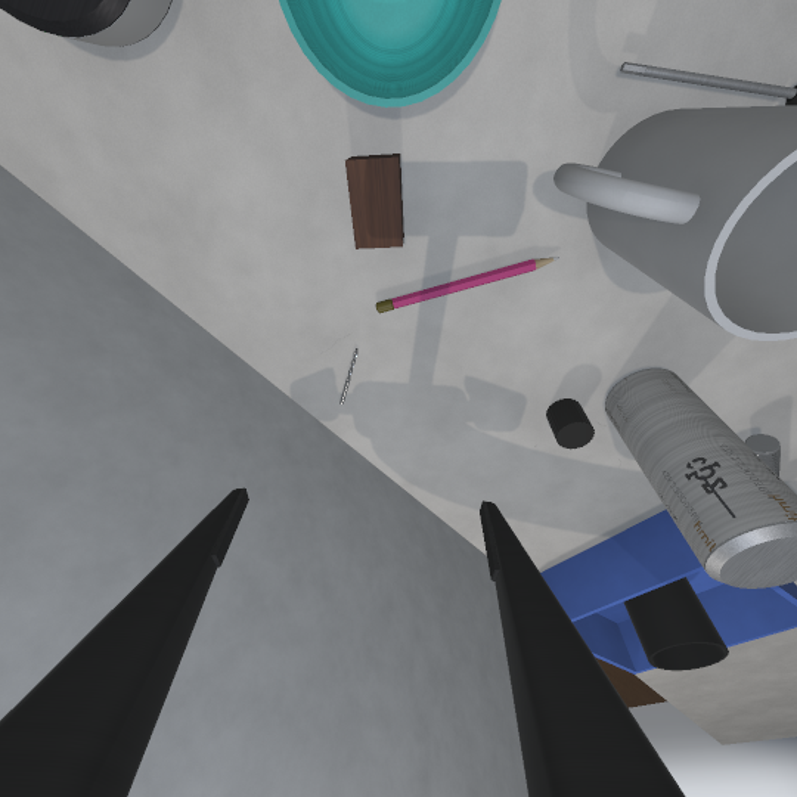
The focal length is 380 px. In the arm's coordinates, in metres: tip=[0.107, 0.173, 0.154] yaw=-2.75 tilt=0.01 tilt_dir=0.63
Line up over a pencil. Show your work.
Pencil: pixel (462, 284)
Where the gripper would land: (388, 328)
Error right in the image ~ 0.044 m
Error up in the image ~ 0.036 m
Image right, in the arm's axes = (cos(yaw), sin(yaw)) = (cos(-2.75), sin(-2.75)) = (-0.924, -0.382)
Image up, in the arm's axes = (-sin(yaw), cos(yaw)) = (0.382, -0.924)
Move = error right * image right + error up * image up = 0.044 * (-0.924, -0.382) + 0.036 * (0.382, -0.924) = (-0.027, -0.050) m
Goal = tip + move = (0.107, 0.173) + (-0.027, -0.050) = (0.080, 0.123) m
Length of the move = sqrt((-0.027)**2 + (-0.050)**2) = 0.057 m
Lined up before moving (within 0.02 m)? 0.057 >= 0.02, so no
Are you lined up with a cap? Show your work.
Cap: pixel (570, 424)
Where the gripper would land: (388, 328)
Error right in the image ~ 0.132 m
Error up in the image ~ -0.051 m
Image right, in the arm's axes = (cos(yaw), sin(yaw)) = (cos(-2.75), sin(-2.75)) = (-0.924, -0.382)
Image up, in the arm's axes = (-sin(yaw), cos(yaw)) = (0.382, -0.924)
Move = error right * image right + error up * image up = 0.132 * (-0.924, -0.382) + (-0.051) * (0.382, -0.924) = (-0.141, -0.003) m
Goal = tip + move = (0.107, 0.173) + (-0.141, -0.003) = (-0.034, 0.170) m
Length of the move = sqrt((-0.141)**2 + (-0.003)**2) = 0.141 m
Lined up (within 0.02 m)? 0.141 >= 0.02, so no
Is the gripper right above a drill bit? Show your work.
Drill bit: pixel (347, 380)
Where the gripper would land: (388, 328)
Error right in the image ~ -0.030 m
Error up in the image ~ -0.044 m
Image right, in the arm's axes = (cos(yaw), sin(yaw)) = (cos(-2.75), sin(-2.75)) = (-0.924, -0.382)
Image up, in the arm's axes = (-sin(yaw), cos(yaw)) = (0.382, -0.924)
Move = error right * image right + error up * image up = -0.030 * (-0.924, -0.382) + (-0.044) * (0.382, -0.924) = (0.011, 0.052) m
Goal = tip + move = (0.107, 0.173) + (0.011, 0.052) = (0.118, 0.225) m
Length of the move = sqrt(0.011**2 + 0.052**2) = 0.053 m
Lined up (within 0.02 m)? 0.053 >= 0.02, so no
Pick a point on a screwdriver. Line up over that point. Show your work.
Screwdriver: pixel (791, 95)
Where the gripper would land: (388, 328)
Error right in the image ~ 0.180 m
Error up in the image ~ 0.133 m
Image right, in the arm's axes = (cos(yaw), sin(yaw)) = (cos(-2.75), sin(-2.75)) = (-0.924, -0.382)
Image up, in the arm's axes = (-sin(yaw), cos(yaw)) = (0.382, -0.924)
Move = error right * image right + error up * image up = 0.180 * (-0.924, -0.382) + 0.133 * (0.382, -0.924) = (-0.116, -0.192) m
Goal = tip + move = (0.107, 0.173) + (-0.116, -0.192) = (-0.009, -0.019) m
Length of the move = sqrt((-0.116)**2 + (-0.192)**2) = 0.224 m
Lined up before moving (within 0.02 m)? 0.224 >= 0.02, so no
